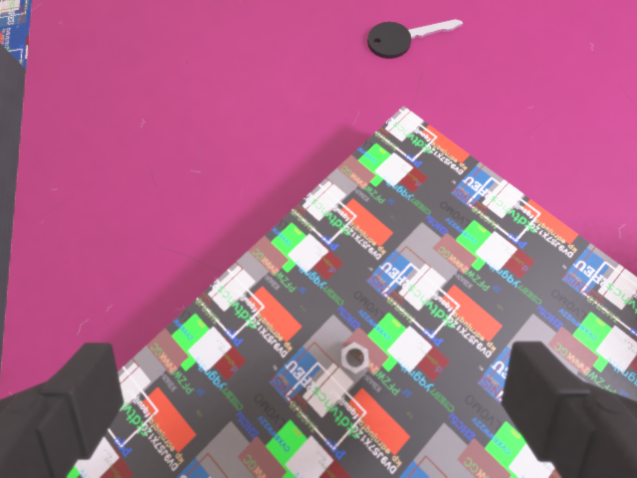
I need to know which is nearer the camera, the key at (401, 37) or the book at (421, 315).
It's the book.
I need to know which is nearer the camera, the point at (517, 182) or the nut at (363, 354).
It's the nut at (363, 354).
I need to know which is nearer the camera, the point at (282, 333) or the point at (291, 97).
It's the point at (282, 333).
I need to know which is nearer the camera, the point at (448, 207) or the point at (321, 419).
It's the point at (321, 419).
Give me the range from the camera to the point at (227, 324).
Looks like 5.9 inches.
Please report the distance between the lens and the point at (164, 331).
I'd estimate 5.8 inches.
